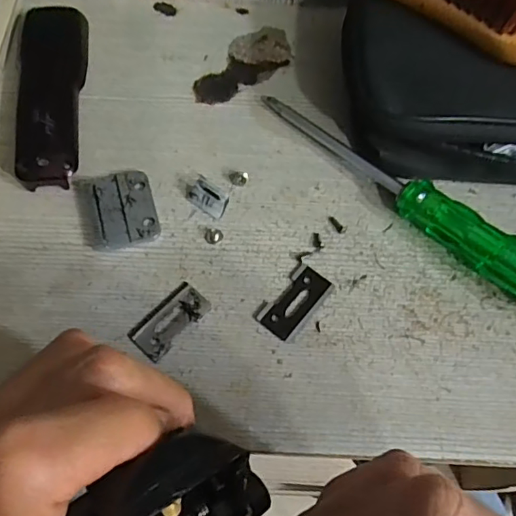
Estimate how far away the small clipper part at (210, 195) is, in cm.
28.0
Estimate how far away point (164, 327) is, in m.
0.254
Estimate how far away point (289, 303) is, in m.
0.257
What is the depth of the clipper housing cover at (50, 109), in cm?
31.0
